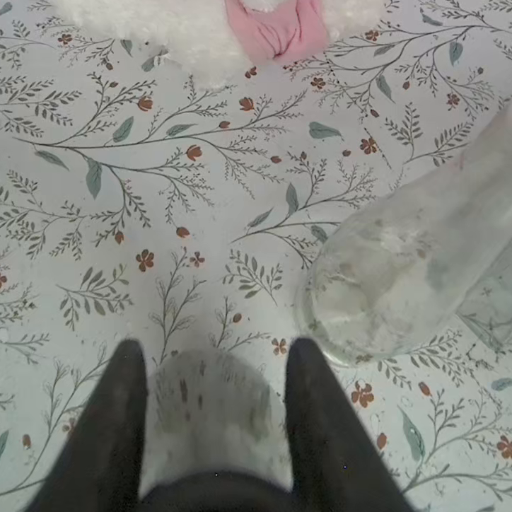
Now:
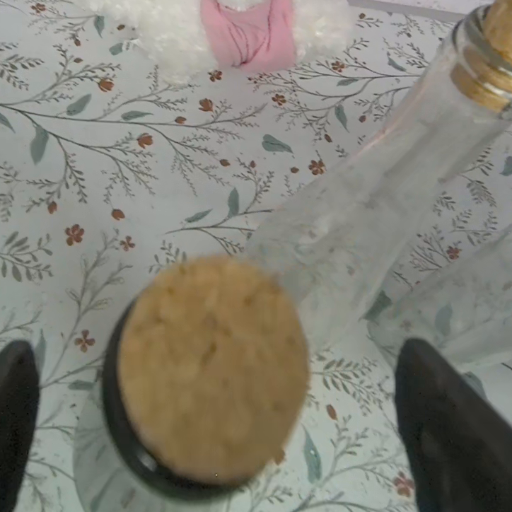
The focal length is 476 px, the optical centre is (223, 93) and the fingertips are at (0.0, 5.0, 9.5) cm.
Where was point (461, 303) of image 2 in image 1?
out of view
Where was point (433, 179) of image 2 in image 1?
out of view
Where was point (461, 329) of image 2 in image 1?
out of view
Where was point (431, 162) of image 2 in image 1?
out of view
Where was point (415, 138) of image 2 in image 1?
[492, 168]
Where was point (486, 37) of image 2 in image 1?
out of view
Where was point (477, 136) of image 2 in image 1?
out of view
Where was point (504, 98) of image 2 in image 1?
out of view
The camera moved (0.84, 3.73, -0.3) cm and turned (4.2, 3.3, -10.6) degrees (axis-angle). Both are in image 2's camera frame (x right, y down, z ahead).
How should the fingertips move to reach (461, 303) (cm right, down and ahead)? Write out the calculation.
Match in image 1: out of view, so can't triangulate
Depth ≈ 29.5 cm
Right of the camera ≈ 14.9 cm
Down from the camera ≈ 12.2 cm
From the fingertips = (right, down, depth) - fingertips = (14.9, 12.2, 29.5) - (0.0, 5.0, 9.5) = (14.9, 7.2, 20.0) cm
Would closing now pinch that exact spot? no
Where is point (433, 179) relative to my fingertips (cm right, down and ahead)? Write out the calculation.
Match in image 1: out of view, so can't triangulate
Depth ≈ 16.2 cm
Right of the camera = (x - centre x) * depth / focal length = (433 - 223) * 16.2 / 476 = 7.1 cm
Down from the camera = (y - centre y) * depth / focal length = (179 - 93) * 16.2 / 476 = 2.9 cm
From the fingertips = (right, down, depth) - fingertips = (7.1, 2.9, 16.2) - (0.0, 5.0, 9.5) = (7.1, -2.1, 6.7) cm
Would closing now pinch that exact spot? no
